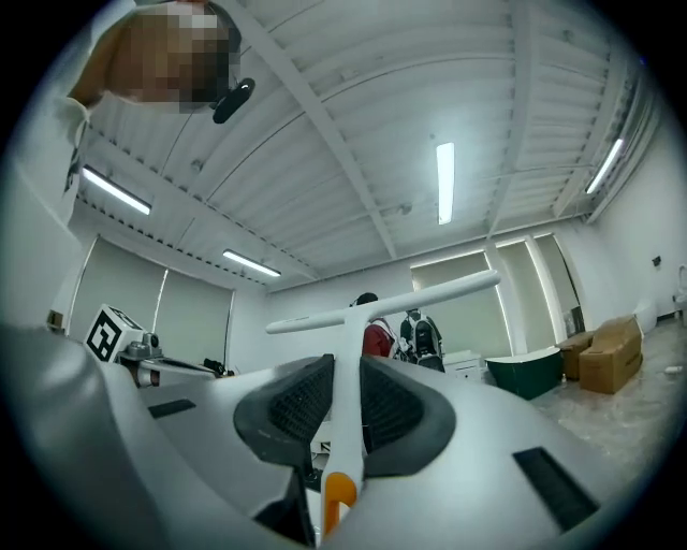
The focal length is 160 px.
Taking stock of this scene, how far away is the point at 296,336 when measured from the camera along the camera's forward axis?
12.388 ft

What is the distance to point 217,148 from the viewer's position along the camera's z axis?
1.122 metres

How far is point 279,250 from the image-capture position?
2.968m

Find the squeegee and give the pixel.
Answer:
(346, 323)

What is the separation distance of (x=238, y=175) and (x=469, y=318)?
4.081 m

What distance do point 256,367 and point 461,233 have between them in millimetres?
5774

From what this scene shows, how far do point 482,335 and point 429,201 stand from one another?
2.456 m

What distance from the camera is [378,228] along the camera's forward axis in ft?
7.643

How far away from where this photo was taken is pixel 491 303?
7.748 ft

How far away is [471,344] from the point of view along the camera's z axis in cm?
230.9

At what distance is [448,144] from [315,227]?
2.031 meters

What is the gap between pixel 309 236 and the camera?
8.875 ft

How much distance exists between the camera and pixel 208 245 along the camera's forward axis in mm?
2590

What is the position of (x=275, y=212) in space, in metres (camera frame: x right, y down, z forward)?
(-1.010, -0.906, 2.108)

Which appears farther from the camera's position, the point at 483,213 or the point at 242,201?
the point at 483,213

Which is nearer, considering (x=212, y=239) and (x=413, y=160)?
(x=413, y=160)

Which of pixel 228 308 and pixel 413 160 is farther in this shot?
pixel 228 308

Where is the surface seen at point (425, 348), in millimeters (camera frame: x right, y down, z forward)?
(977, 898, 1788)
